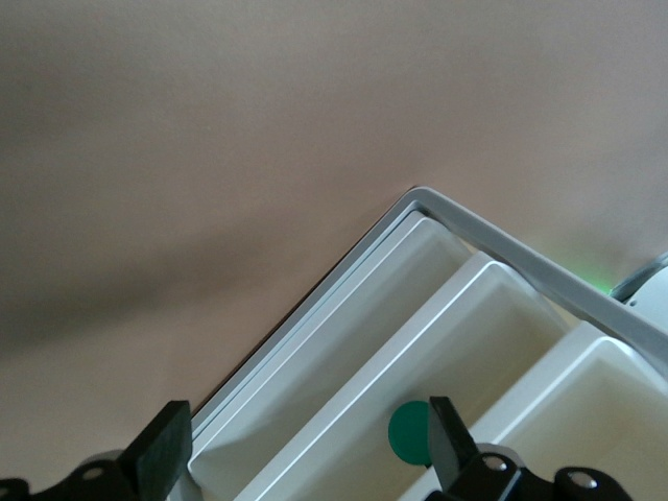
sideways and up-down end effector shift to the button seen at [408, 434] (m; use signs: + is right and down): (+0.056, +0.061)
TCP to the button seen at [408, 434] along tool axis (m): 0.089
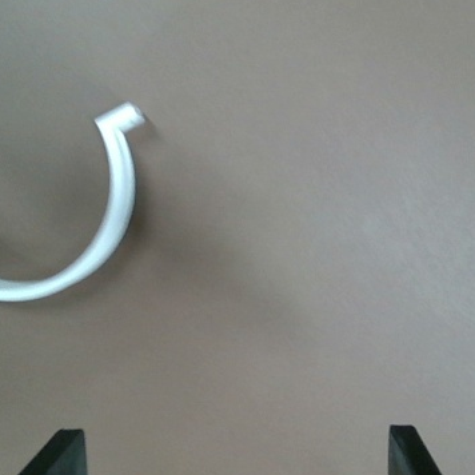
sideways and up-down end effector shift to the white curved clip seen at [15, 291] (m; use signs: + is right and down): (-0.163, -0.014)
TCP to the white curved clip seen at [15, 291] along tool axis (m): 0.184
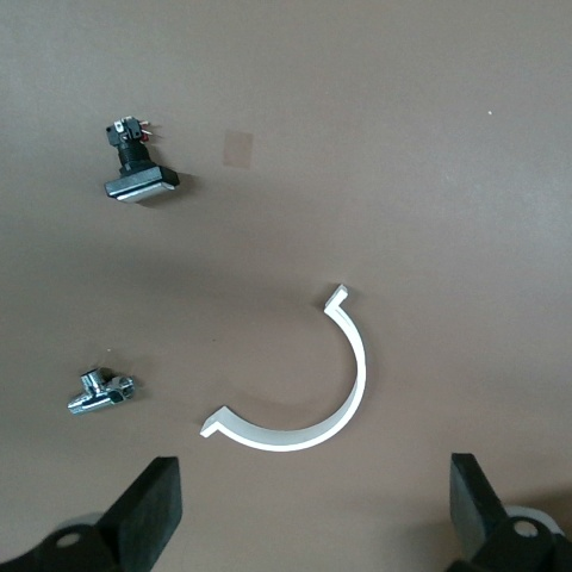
sideways and up-down end effector shift to the small black switch seen at [136, 166] (m; use signs: + is right and down): (-0.162, -0.145)
TCP to the metal fitting seen at [101, 391] along tool axis (m): 0.260
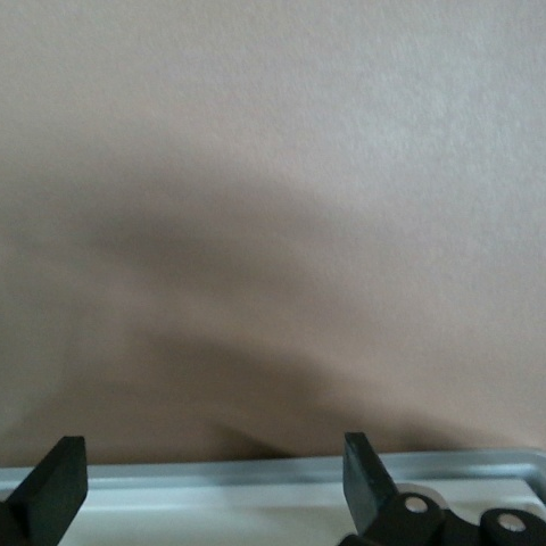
sideways and up-down end effector shift to the drawer seen at [251, 485] (m; use signs: + is right and down): (+0.013, +0.030)
TCP to the drawer seen at [251, 485] along tool axis (m): 0.023
